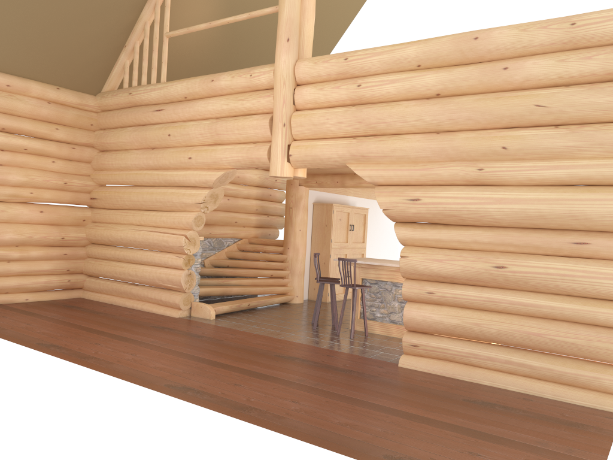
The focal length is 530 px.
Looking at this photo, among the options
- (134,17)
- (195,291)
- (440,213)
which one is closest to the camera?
(440,213)

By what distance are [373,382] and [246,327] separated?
3462mm

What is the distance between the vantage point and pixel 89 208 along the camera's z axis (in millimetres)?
11736

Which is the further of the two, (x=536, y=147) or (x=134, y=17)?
(x=134, y=17)

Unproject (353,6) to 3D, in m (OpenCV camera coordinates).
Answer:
(1.29, -6.13, 14.60)

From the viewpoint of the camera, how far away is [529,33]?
6454 mm

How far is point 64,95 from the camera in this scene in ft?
35.8

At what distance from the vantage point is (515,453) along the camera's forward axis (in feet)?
14.7

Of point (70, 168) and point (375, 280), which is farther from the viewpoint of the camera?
point (70, 168)

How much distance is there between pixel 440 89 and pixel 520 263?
8.31ft

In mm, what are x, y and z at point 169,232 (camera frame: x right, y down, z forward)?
(-2607, 40, 10074)

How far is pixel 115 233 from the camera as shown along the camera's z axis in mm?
10823

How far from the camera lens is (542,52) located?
21.3ft

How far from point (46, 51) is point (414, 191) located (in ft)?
25.3

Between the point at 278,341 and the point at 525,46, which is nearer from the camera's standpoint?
the point at 525,46

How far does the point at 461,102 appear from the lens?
22.6 ft

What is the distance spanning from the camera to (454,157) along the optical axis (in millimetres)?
6962

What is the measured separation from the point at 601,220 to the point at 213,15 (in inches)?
370

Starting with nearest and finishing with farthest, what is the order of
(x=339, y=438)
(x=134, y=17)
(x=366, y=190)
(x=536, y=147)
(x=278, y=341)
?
(x=339, y=438) < (x=536, y=147) < (x=278, y=341) < (x=134, y=17) < (x=366, y=190)

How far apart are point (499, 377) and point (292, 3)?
631cm

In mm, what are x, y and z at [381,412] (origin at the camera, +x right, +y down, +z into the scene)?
(745, 1827, 5305)

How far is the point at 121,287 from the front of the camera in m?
10.9

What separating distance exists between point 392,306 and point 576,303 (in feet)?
11.7
